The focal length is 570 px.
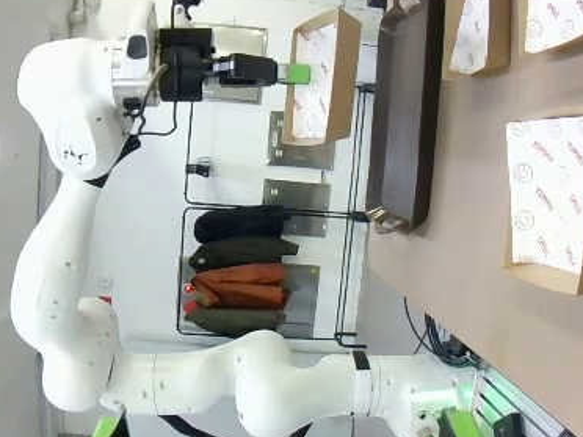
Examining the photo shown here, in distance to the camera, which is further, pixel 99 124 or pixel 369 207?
pixel 369 207

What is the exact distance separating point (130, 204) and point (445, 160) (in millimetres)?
3923

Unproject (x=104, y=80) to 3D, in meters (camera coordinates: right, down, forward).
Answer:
(-0.214, -0.162, 0.620)

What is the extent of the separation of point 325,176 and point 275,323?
124.5 cm

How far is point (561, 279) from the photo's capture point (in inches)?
17.41

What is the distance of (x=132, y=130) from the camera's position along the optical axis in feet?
2.35

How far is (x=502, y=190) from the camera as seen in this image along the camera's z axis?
0.59 metres

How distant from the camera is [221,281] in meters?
3.95

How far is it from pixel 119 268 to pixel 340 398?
373.9 centimetres

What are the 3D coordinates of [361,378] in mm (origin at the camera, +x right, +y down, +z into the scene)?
(121, 273, 943)

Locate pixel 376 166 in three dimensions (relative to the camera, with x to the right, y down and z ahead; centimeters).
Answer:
(16.3, -10.0, 107.3)

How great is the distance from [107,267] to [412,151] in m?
3.89

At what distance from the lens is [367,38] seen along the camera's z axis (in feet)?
14.55

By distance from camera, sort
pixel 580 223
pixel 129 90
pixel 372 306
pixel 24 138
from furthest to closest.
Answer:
1. pixel 372 306
2. pixel 24 138
3. pixel 129 90
4. pixel 580 223

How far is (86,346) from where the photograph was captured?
770 millimetres

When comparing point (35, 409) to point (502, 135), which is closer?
point (502, 135)

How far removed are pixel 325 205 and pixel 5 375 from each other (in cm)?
271.2

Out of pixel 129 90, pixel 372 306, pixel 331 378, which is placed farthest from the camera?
pixel 372 306

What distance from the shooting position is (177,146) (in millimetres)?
4426

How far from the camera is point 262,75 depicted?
0.64 metres

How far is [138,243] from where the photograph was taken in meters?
4.39

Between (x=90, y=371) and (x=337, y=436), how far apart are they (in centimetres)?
406.9

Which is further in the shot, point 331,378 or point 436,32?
point 331,378
